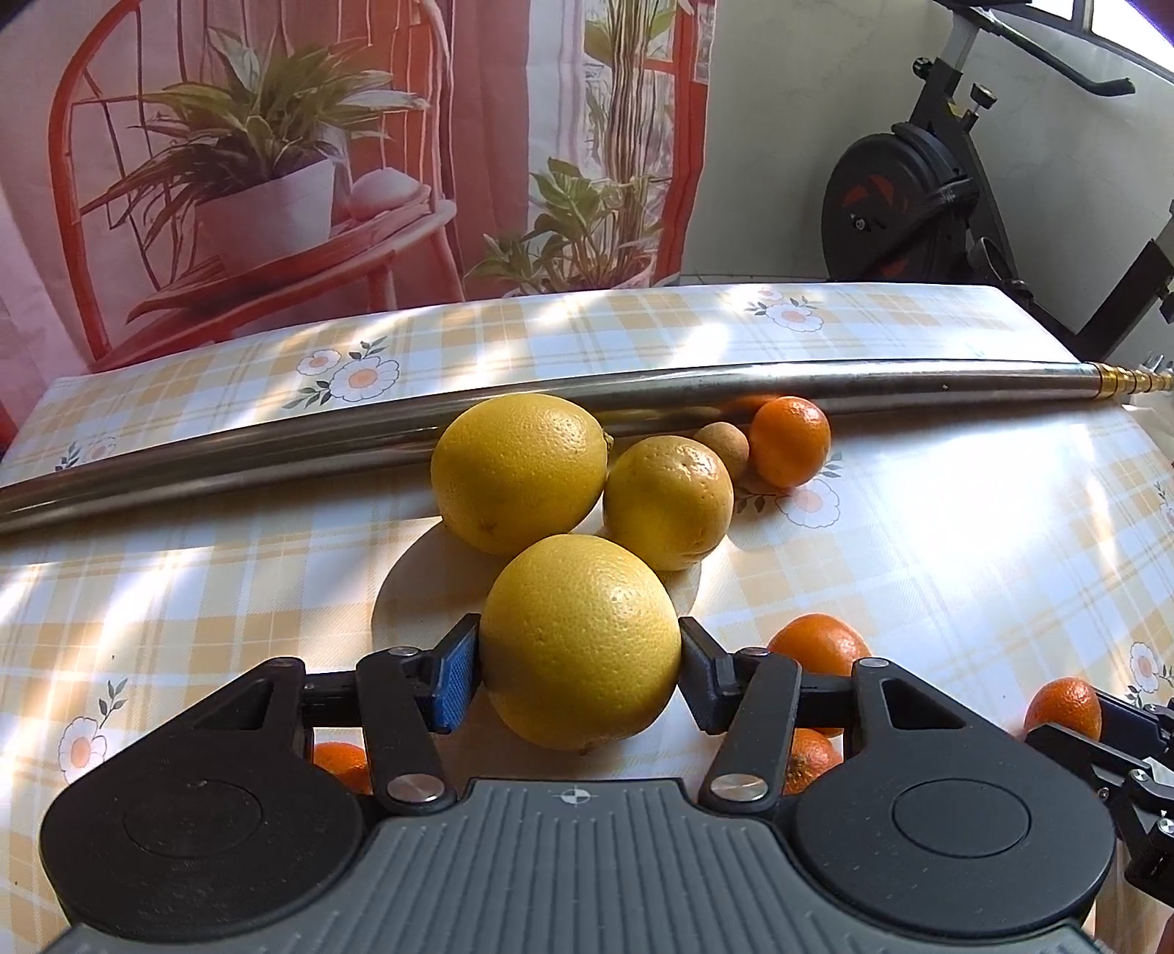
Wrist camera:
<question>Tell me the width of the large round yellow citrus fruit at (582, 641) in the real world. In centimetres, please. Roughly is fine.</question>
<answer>5 cm</answer>
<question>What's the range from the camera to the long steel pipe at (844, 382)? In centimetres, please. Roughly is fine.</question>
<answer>23 cm</answer>
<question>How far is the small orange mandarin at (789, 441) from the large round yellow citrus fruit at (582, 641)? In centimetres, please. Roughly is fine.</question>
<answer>13 cm</answer>
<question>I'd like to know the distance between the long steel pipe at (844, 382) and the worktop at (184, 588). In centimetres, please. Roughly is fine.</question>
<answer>30 cm</answer>
